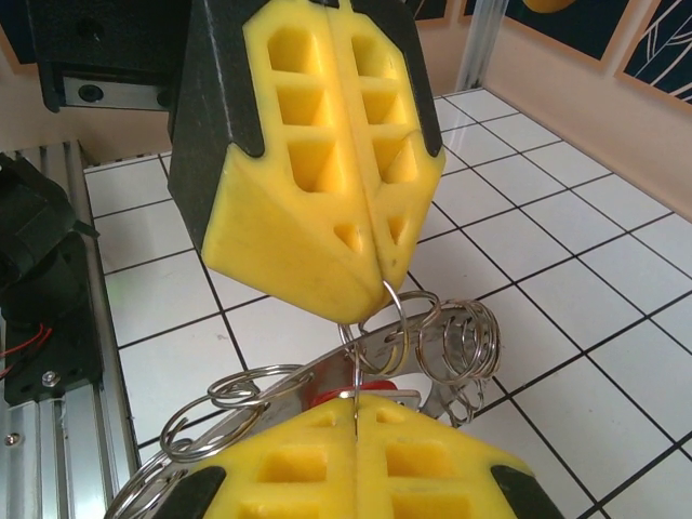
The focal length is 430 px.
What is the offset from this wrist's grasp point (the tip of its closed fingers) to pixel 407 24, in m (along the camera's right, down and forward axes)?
(0.012, -0.091, 0.007)

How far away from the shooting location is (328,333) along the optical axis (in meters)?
0.416

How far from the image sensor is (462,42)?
0.819 metres

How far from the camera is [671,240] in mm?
541

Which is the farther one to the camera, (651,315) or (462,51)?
(462,51)

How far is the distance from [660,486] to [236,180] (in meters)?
0.421

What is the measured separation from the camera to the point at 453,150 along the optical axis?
657 mm

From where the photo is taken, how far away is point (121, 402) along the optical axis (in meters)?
0.356

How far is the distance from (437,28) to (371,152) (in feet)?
2.668

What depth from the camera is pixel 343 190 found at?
0.269 feet

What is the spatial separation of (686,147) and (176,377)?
27.66 inches

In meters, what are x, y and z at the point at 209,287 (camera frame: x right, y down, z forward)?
(-0.143, 0.024, 0.447)

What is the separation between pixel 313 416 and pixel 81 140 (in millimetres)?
695

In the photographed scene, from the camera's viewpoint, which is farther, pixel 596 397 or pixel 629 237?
pixel 629 237

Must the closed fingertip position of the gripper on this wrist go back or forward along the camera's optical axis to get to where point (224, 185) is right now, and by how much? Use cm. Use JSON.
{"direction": "back", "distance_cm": 1.7}

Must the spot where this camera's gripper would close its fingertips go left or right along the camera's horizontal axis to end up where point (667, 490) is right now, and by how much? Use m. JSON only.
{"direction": "right", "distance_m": 0.252}

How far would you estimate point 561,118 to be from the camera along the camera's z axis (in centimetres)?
73.9

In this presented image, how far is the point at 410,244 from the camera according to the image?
89 mm

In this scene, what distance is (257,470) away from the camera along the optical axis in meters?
0.066

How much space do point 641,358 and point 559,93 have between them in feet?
1.650

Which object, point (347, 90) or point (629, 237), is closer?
point (347, 90)

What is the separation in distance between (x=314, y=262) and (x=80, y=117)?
67.2 cm

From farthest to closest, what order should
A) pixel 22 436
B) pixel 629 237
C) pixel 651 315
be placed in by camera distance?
pixel 629 237 → pixel 651 315 → pixel 22 436

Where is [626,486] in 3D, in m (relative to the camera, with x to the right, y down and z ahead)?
(0.222, 0.176, 0.335)

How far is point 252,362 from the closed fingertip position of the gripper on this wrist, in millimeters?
313

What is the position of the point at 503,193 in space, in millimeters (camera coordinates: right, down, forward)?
(219, -99, 592)

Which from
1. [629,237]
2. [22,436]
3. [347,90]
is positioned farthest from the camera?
[629,237]
